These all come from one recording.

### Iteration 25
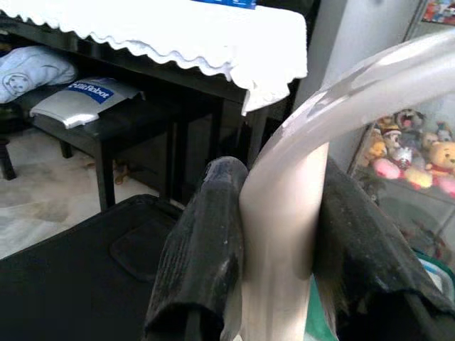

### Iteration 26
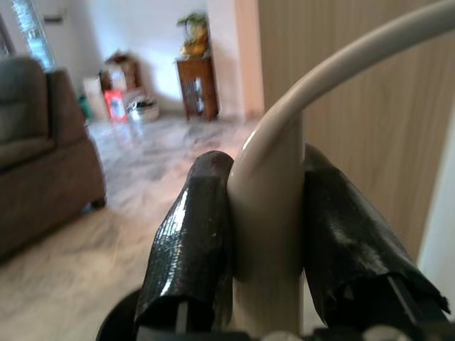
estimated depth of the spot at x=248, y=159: 66mm
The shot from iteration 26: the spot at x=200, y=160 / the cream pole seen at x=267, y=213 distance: 29mm
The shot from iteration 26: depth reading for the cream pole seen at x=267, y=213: 69mm
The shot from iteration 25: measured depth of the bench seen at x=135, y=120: 801mm
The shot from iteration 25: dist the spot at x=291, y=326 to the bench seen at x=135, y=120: 787mm
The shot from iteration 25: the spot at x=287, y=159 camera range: 58mm
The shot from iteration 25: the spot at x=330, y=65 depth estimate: 1015mm
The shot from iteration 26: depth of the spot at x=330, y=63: 60mm
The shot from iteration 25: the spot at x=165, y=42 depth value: 545mm
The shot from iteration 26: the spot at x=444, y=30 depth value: 65mm
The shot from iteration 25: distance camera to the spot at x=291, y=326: 84mm
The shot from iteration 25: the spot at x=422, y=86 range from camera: 61mm
